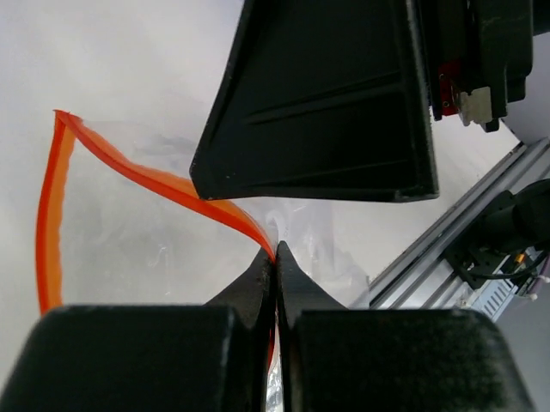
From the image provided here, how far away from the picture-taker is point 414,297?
447mm

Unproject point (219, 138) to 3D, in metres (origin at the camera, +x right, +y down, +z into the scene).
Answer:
(-0.018, -0.021, 0.110)

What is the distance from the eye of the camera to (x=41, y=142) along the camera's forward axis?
37.4 centimetres

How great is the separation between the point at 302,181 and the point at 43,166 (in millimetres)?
376

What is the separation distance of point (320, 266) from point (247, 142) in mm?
338

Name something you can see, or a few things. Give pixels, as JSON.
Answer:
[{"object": "zipper strip", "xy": [155, 183]}]

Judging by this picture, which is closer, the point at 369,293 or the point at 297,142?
the point at 297,142

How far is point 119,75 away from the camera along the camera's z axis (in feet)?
1.43

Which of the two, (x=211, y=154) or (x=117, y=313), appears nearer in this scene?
(x=117, y=313)

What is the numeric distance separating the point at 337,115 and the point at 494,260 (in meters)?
0.53

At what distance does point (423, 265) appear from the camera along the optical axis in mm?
472

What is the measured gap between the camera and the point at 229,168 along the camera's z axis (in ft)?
0.37

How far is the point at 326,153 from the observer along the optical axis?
0.09m

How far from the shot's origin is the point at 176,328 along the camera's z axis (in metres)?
0.03

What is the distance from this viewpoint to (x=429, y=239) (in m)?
0.49

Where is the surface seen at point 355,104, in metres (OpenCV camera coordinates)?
(0.018, -0.022, 0.077)

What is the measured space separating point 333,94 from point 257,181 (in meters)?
0.04
